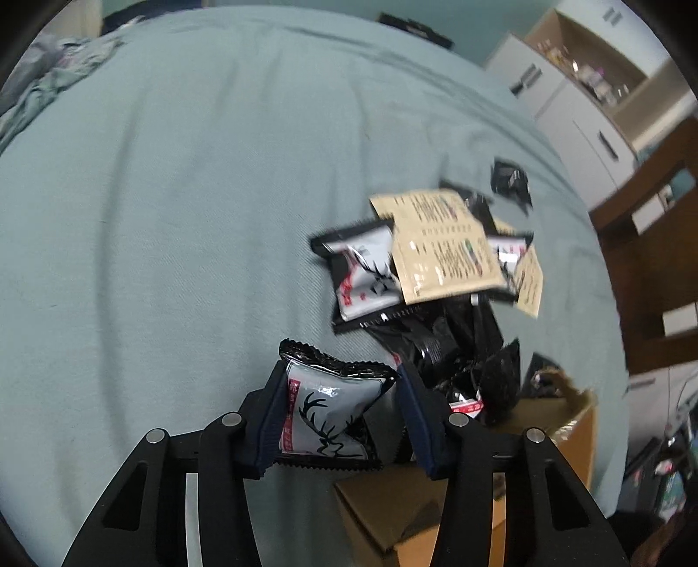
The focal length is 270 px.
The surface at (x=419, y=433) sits 0.078 m from the camera.
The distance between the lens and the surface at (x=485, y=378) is 0.140 m.
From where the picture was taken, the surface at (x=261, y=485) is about 0.120 m away.
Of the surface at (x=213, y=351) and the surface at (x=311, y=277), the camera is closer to the surface at (x=213, y=351).
